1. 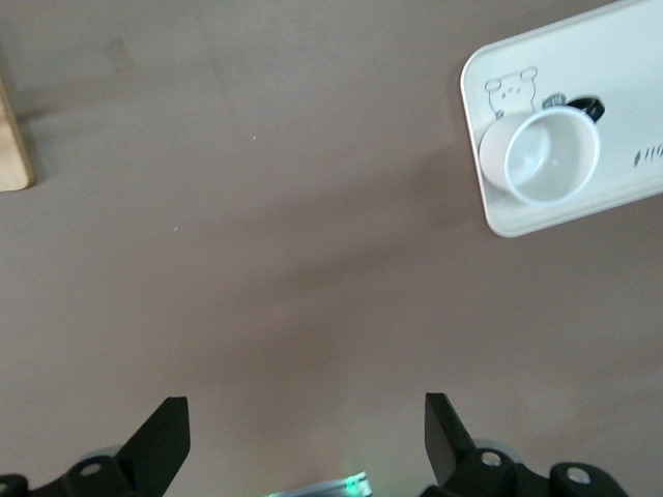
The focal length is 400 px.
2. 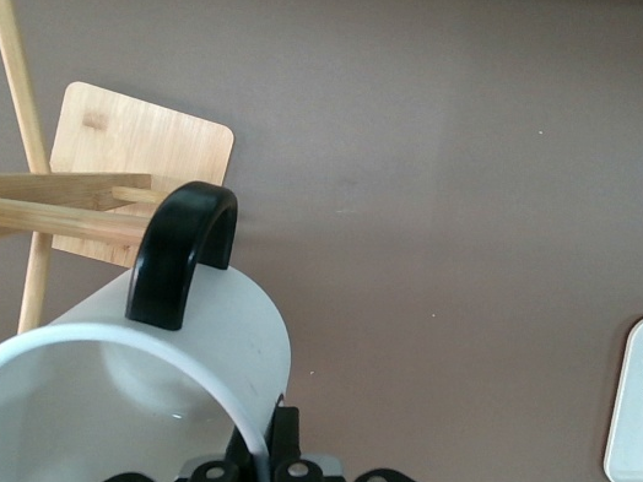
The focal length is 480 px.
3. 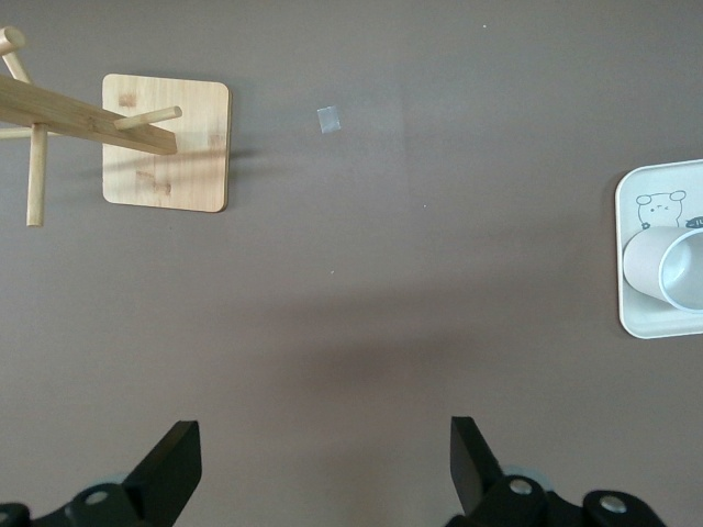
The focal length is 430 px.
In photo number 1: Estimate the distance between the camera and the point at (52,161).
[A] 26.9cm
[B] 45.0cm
B

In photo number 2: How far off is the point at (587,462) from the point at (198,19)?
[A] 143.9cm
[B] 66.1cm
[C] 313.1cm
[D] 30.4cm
B

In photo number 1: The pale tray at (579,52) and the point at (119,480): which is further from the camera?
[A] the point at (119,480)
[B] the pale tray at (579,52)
B

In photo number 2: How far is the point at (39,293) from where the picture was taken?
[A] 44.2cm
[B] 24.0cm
B

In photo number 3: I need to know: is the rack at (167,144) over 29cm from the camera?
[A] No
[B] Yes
B

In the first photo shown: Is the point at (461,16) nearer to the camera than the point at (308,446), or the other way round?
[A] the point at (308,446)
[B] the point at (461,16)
B

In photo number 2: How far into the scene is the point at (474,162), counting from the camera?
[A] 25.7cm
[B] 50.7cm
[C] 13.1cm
B

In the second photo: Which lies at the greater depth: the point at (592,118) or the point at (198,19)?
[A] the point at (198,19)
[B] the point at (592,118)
B

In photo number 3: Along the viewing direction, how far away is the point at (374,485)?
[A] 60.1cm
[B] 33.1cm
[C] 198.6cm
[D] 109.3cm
A

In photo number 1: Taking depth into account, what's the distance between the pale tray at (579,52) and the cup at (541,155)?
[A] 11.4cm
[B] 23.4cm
A

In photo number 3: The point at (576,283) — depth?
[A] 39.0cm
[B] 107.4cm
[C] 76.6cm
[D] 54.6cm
D

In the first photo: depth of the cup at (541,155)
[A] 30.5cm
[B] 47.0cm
B

